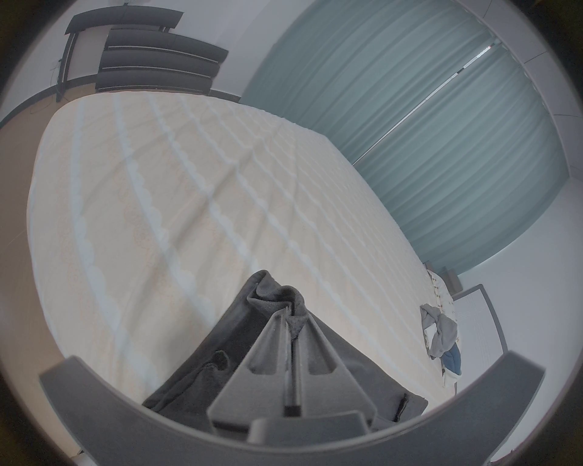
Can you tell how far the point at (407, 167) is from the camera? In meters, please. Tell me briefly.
The distance from the camera to the point at (407, 167) is 1.182 meters.
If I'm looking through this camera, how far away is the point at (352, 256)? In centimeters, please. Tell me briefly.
The point at (352, 256) sits 34.7 centimeters from the camera.
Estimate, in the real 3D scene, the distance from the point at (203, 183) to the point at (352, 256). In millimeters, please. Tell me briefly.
The point at (352, 256) lies at a distance from the point at (203, 183) of about 329 millimeters.
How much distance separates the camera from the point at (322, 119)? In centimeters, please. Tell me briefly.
The distance between the lens and the point at (322, 119) is 143.1 centimeters.
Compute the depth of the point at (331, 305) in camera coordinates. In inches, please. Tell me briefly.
Along the camera's viewing axis, the point at (331, 305) is 9.1 inches out.
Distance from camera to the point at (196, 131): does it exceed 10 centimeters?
yes
